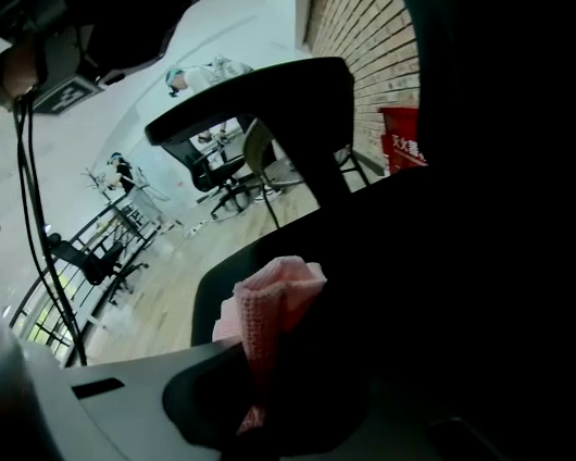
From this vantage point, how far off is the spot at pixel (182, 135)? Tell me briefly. Roughly 0.13 meters from the viewpoint.
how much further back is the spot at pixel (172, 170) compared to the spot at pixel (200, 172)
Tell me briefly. 1.16 meters.
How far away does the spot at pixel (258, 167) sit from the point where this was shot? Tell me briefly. 0.58 meters or so.
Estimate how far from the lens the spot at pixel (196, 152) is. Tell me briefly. 1.65 meters from the camera.
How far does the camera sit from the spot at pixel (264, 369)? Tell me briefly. Approximately 0.07 meters.
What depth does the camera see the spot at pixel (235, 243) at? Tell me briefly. I'd estimate 1.20 meters.
